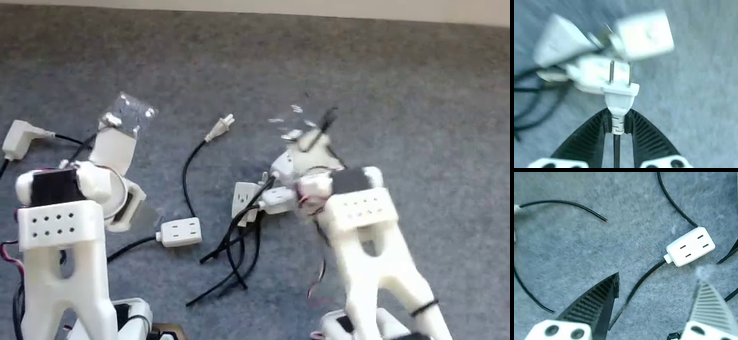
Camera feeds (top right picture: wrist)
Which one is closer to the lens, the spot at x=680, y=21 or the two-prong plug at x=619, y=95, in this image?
The two-prong plug at x=619, y=95
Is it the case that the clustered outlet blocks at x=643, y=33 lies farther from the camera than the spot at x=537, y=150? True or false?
False
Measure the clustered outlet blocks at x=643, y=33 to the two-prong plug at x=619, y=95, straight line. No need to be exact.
Around 6 centimeters
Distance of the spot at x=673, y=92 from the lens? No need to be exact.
Around 18 centimeters
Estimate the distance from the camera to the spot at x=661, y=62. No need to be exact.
Around 18 centimeters
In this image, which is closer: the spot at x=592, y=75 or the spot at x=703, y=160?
The spot at x=592, y=75
